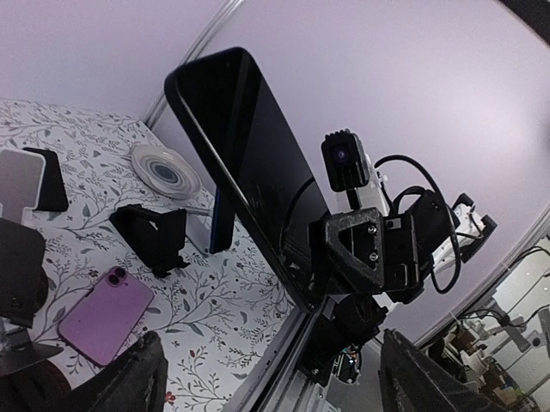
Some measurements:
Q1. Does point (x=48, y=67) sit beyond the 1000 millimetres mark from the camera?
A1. no

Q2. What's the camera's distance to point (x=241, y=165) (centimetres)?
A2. 12.5 centimetres

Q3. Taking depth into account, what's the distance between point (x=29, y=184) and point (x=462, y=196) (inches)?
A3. 26.0 inches

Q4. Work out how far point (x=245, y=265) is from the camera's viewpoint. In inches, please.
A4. 23.6 inches

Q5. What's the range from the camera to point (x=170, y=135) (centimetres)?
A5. 85.5 centimetres

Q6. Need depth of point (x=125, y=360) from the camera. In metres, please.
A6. 0.070 metres

